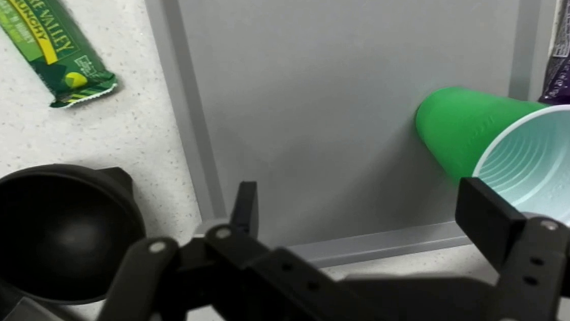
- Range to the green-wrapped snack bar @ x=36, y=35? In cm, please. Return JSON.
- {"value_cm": 25.5}
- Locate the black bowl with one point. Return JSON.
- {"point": [61, 237]}
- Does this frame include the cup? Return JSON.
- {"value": true}
